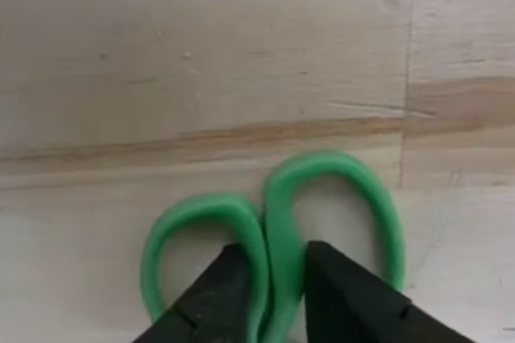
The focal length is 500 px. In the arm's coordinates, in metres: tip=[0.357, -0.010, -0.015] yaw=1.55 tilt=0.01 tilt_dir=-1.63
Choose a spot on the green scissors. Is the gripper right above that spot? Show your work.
Green scissors: at (271, 256)
Where the gripper would land: (272, 263)
Gap right in the picture ≈ 0.000 m
Gap up in the picture ≈ 0.003 m
Picture right, in the arm's axes = (cos(yaw), sin(yaw)) = (cos(1.55), sin(1.55)) = (0.021, 1.000)
Picture up, in the arm's axes = (-sin(yaw), cos(yaw)) = (-1.000, 0.021)
Move = gap right × picture right + gap up × picture up = 0.000 × (0.021, 1.000) + 0.003 × (-1.000, 0.021) = (-0.003, 0.000) m
New position = tip + move = (0.357, -0.010) + (-0.003, 0.000) = (0.354, -0.010) m
Length of the move = √((-0.003)² + 0.000²) = 0.003 m
Lined up (within 0.02 m)? 0.003 < 0.02, so yes
